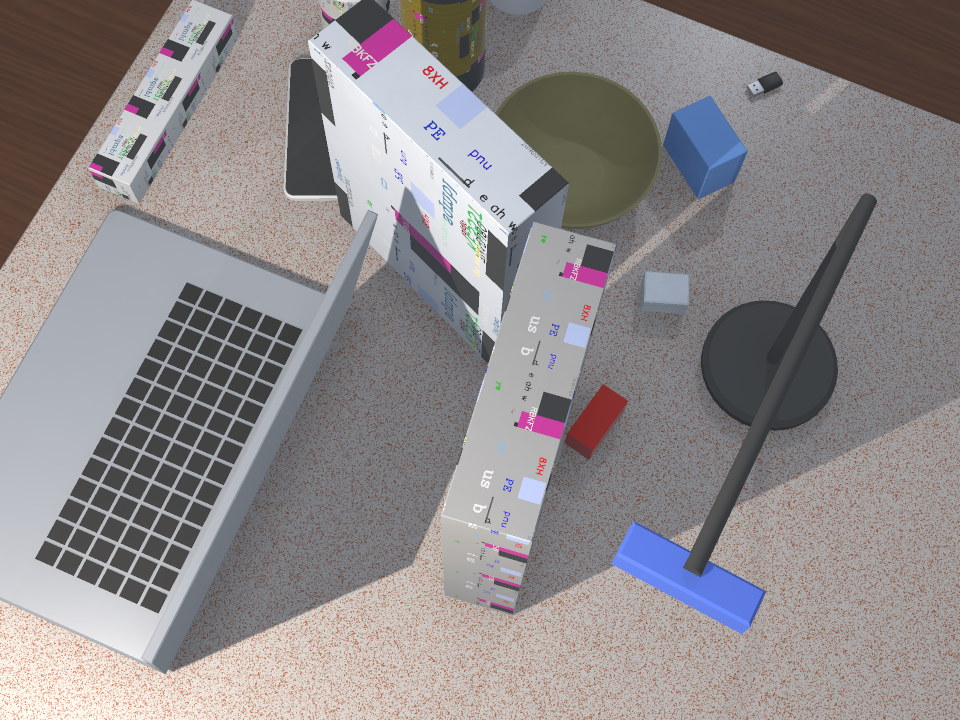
* **the USB stick at 765,84 range from camera:** 1.201 metres
* **the block at 665,292 range from camera:** 1.112 metres
* **the point at 68,99 range from camera:** 1.938 metres
* **the point at 605,280 range from camera:** 0.829 metres
